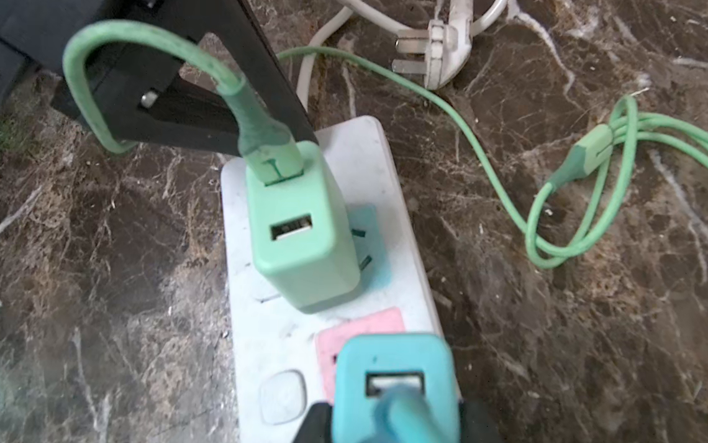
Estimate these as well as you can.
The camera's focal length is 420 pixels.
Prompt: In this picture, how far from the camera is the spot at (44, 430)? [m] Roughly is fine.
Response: The camera is 0.21 m from the spot at (44, 430).

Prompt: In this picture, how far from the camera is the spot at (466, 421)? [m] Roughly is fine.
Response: The camera is 0.09 m from the spot at (466, 421).

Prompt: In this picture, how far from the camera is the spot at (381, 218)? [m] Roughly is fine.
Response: The camera is 0.17 m from the spot at (381, 218).

